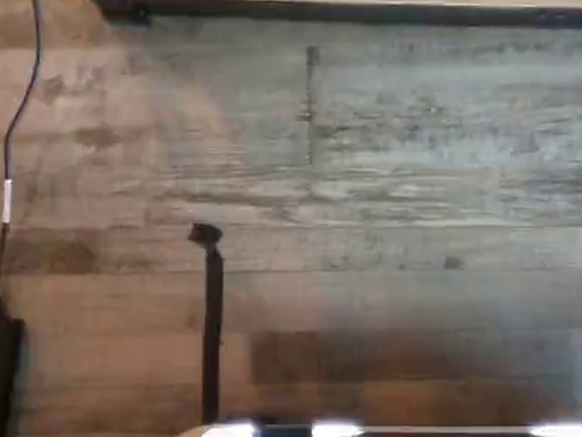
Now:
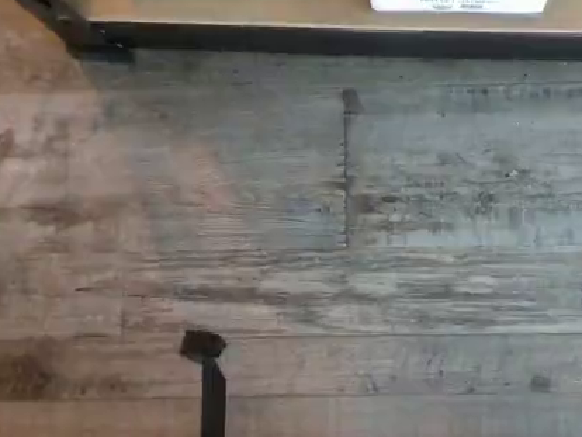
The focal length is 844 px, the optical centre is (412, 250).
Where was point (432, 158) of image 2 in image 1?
[373, 98]
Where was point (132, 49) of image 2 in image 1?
[149, 16]
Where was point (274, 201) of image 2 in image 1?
[257, 129]
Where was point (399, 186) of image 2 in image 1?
[349, 118]
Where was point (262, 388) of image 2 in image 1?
[248, 266]
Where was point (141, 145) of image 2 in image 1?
[157, 87]
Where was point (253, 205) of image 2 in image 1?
[241, 132]
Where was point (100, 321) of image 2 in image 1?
[130, 216]
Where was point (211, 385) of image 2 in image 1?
[212, 263]
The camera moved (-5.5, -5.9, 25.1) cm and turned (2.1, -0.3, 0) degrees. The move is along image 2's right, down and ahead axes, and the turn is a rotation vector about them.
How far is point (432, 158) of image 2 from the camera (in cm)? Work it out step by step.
Same point in image 1: (373, 98)
Lens distortion: small
Without the rotation = (373, 98) rotated by (-2.1, 0.3, 0) degrees = (378, 130)
Parallax in x = 378 - 432 = -54 px
Pixels from centre = 378 - 412 = -34 px
Depth = (focal length × move right - pixels from centre × move ahead) / parallax = (844 × (-5.5) - (-34) × 25.1) / (-54) = (-4642 - (-853.4)) / (-54) = -3788.6 / (-54) = 70.2 cm
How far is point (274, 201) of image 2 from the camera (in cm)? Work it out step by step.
Same point in image 1: (257, 129)
Lens distortion: small
Without the rotation = (257, 129) rotated by (-2.1, 0.3, 0) degrees = (262, 161)
Parallax in y = 161 - 201 = -40 px
Pixels from centre = 161 - 250 = -89 px
Depth = (focal length × move down - pixels from centre × move ahead) / parallax = (844 × (-5.9) - (-89) × 25.1) / (-40) = (-4979.6 - (-2233.9)) / (-40) = -2745.7 / (-40) = 68.6 cm
